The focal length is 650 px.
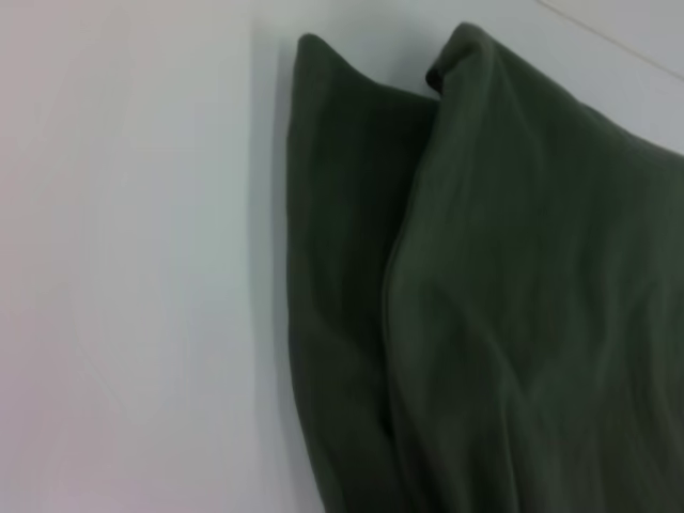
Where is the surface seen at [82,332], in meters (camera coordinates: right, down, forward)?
(-0.068, 0.020, 0.178)

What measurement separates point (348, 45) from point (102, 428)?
0.545ft

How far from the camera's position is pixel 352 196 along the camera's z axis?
0.754 ft

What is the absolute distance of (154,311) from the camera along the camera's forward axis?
189mm

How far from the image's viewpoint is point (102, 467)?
0.561ft

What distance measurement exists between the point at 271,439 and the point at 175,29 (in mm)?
138

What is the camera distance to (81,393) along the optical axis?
174 mm

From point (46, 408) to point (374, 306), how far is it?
0.341 ft

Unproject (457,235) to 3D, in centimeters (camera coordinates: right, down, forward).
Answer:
(4.6, -0.9, 24.2)

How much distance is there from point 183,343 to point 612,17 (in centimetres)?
28.7

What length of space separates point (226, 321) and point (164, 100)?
0.074 meters

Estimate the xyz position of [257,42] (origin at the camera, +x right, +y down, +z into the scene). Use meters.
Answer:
(-0.028, -0.078, 0.234)

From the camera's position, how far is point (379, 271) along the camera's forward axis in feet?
0.738

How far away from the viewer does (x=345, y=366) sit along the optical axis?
0.208 m

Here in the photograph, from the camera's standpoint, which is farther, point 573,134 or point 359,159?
point 573,134

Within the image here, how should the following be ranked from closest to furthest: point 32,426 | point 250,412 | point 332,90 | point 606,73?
point 32,426 → point 250,412 → point 332,90 → point 606,73

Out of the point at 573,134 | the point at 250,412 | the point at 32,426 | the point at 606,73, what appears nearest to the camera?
the point at 32,426

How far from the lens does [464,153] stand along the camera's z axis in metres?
0.251

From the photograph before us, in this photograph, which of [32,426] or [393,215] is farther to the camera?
[393,215]

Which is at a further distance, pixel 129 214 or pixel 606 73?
pixel 606 73

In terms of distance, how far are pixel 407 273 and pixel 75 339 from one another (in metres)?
0.108

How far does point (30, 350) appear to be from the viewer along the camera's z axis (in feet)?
0.561

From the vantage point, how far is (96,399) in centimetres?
17.5
